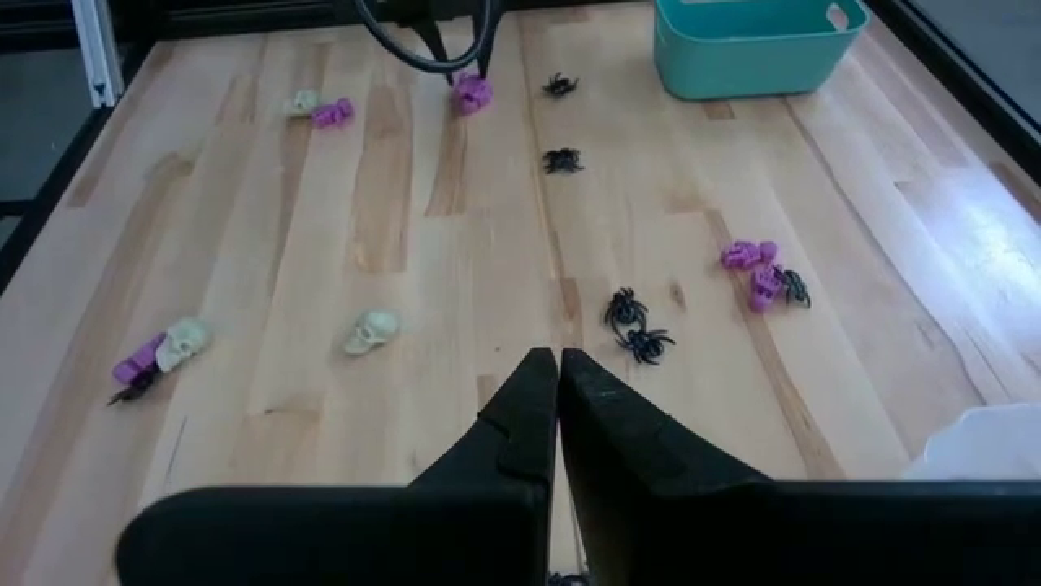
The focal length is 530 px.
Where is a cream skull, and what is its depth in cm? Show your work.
Location: (373, 331)
Edge pixels: (344, 343), (396, 317)
Span in the image = sqrt((396 - 344)**2 + (343 - 317)**2) = 58 px
Physical span ~ 3.5 cm
Depth = focal length * physical span / span in the image = 530 * 3.5 / 58 = 32.0 cm
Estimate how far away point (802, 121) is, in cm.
42.2
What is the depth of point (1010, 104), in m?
0.396
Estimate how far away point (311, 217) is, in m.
0.382
